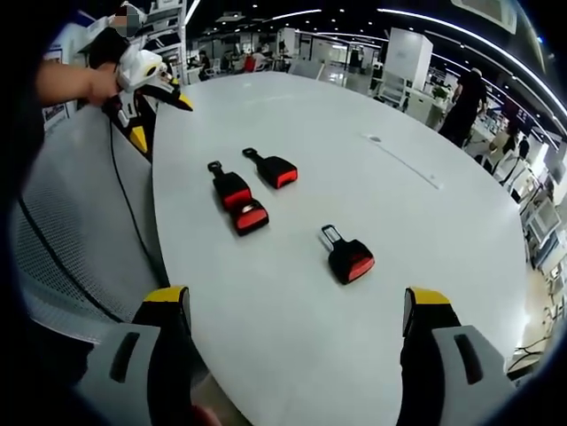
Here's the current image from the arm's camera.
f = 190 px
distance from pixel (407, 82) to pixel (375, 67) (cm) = 87.4
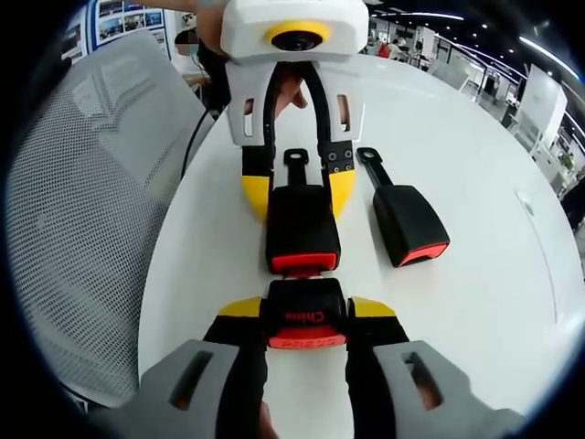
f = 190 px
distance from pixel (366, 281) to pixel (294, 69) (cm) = 18.0
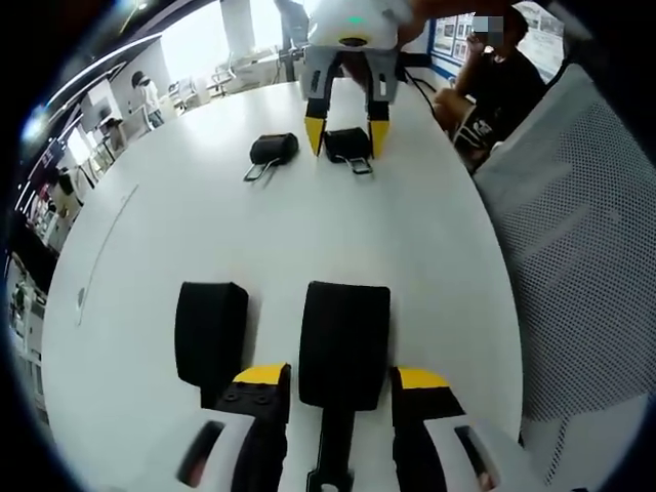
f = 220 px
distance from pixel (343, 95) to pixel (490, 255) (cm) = 39.4
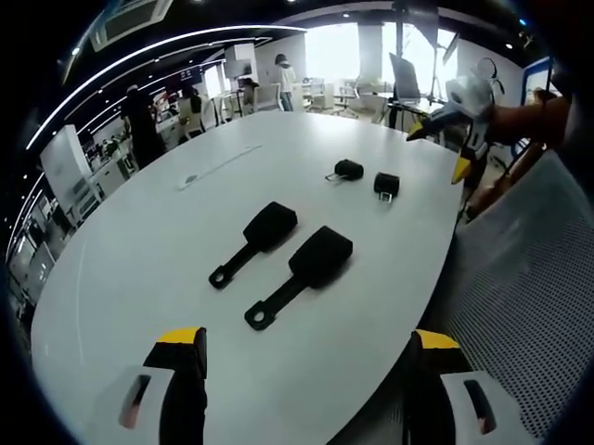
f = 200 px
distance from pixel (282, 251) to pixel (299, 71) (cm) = 478.6
